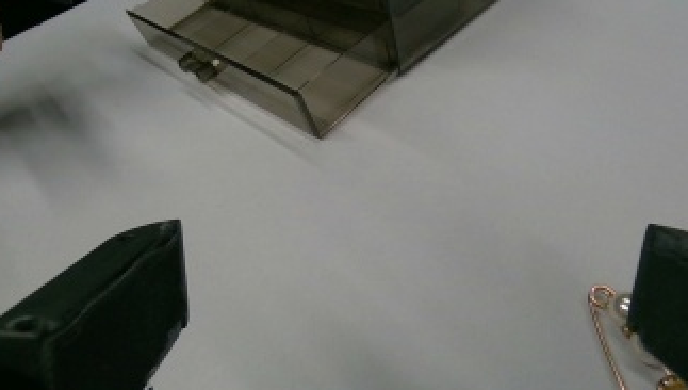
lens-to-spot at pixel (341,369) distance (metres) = 0.160
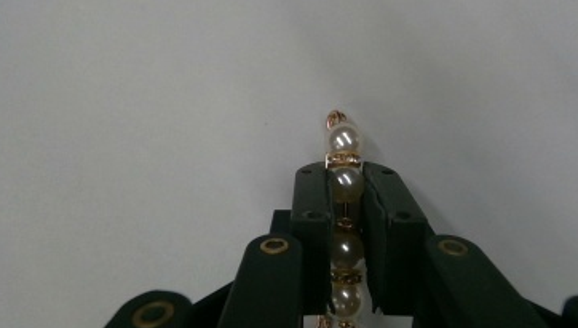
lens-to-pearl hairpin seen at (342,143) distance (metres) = 0.090
